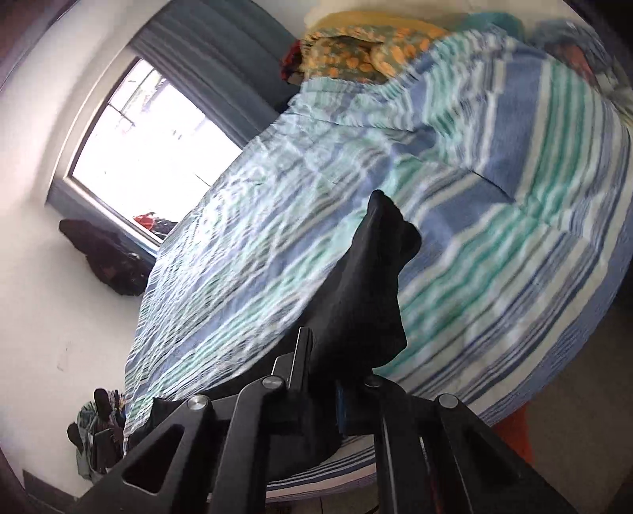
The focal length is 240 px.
What's the depth to point (x=362, y=477)?
1. 48.5 cm 2. 17.5 cm 3. 10.5 cm 4. 29.2 cm
Answer: 2
Say the depth of point (x=345, y=88).
1. 106.7 cm 2. 61.2 cm
Answer: 2
Need to know the nearer one: point (x=146, y=333) or point (x=482, y=177).
1. point (x=146, y=333) 2. point (x=482, y=177)
Answer: 2
